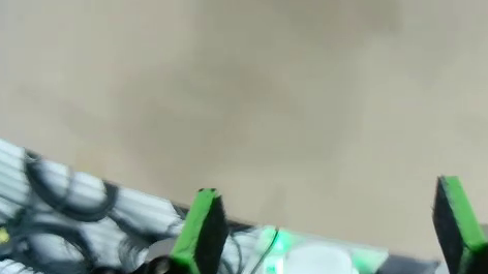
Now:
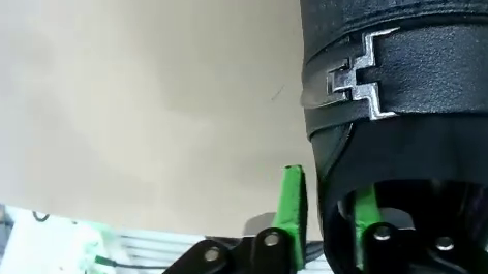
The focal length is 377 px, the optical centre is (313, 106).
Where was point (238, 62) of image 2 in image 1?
[55, 21]
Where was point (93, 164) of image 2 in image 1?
out of view
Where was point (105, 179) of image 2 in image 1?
out of view
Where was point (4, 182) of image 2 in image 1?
out of view
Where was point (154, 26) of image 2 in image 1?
out of view
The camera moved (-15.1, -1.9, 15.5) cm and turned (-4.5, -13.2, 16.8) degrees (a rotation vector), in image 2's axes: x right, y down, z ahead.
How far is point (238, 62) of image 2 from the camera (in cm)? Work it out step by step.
In image 1: (55, 21)
Lens distortion: too large to triangulate
Estimated depth ≈ 18.4 cm
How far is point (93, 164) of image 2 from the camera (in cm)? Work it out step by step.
In image 1: out of view, so can't triangulate
Estimated depth ≈ 24.1 cm
